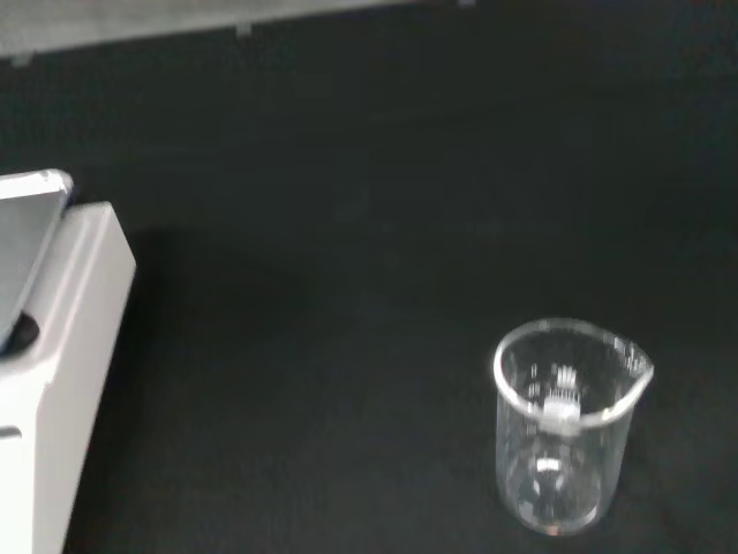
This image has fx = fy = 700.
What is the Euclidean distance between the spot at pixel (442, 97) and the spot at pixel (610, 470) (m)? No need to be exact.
0.43

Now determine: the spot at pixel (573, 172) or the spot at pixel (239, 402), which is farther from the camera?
spot at pixel (573, 172)

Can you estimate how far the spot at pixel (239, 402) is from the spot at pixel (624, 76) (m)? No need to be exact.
0.46

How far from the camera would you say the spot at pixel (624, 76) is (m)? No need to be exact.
0.63

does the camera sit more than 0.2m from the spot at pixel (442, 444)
yes

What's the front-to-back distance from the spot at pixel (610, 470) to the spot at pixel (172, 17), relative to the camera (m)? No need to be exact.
0.62

